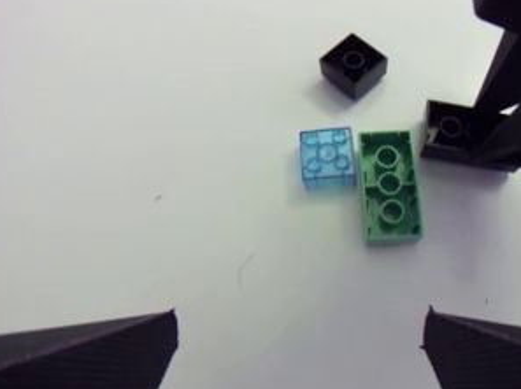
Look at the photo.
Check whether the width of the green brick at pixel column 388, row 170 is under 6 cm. Yes
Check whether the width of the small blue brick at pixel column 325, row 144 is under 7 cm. Yes
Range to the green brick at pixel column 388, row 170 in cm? 22.0
